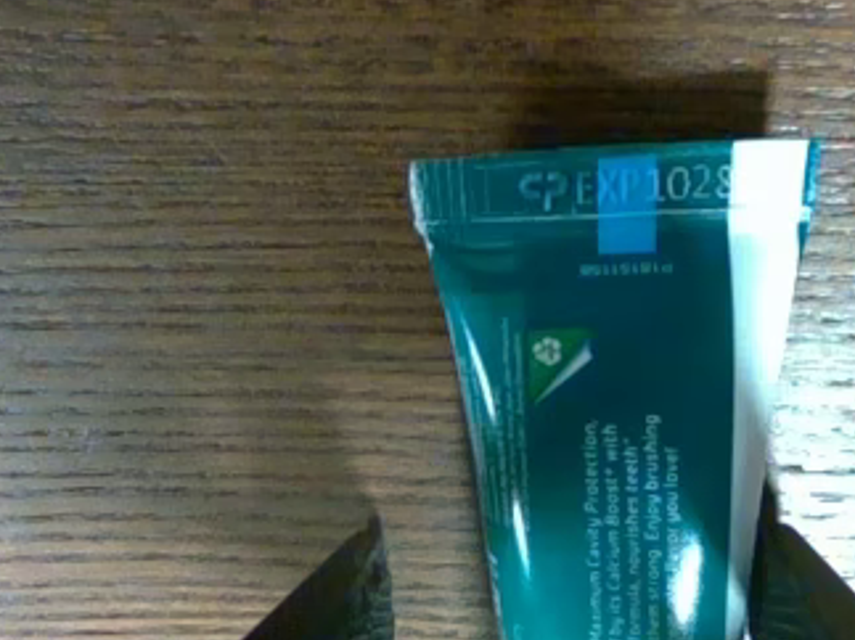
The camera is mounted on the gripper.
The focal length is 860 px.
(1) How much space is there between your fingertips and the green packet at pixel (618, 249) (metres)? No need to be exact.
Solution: 0.04
